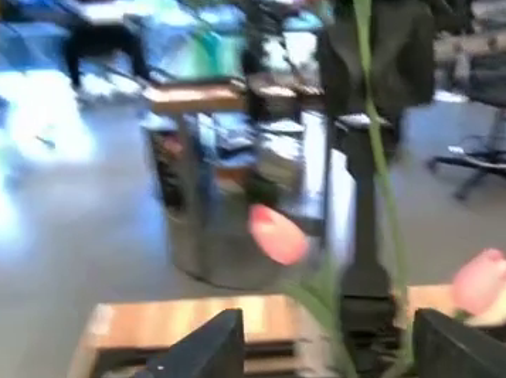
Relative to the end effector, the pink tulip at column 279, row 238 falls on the left.
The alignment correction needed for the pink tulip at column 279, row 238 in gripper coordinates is 1.6 cm to the left and 5.5 cm down.
